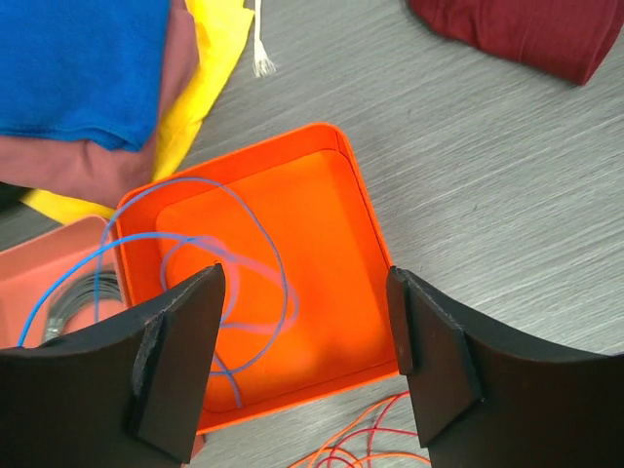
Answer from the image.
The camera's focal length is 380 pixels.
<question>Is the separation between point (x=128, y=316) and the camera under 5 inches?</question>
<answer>Yes.</answer>
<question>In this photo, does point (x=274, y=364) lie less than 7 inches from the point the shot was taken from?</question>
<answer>No.</answer>
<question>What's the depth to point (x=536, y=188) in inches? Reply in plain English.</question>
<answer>In this image, the depth of point (x=536, y=188) is roughly 11.9 inches.</answer>
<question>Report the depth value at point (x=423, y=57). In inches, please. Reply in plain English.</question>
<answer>In camera coordinates, point (x=423, y=57) has a depth of 13.1 inches.</answer>
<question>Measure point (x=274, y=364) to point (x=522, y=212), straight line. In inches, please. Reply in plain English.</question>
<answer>The actual distance between point (x=274, y=364) and point (x=522, y=212) is close to 9.2 inches.</answer>
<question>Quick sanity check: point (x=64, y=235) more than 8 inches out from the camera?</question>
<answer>Yes.</answer>
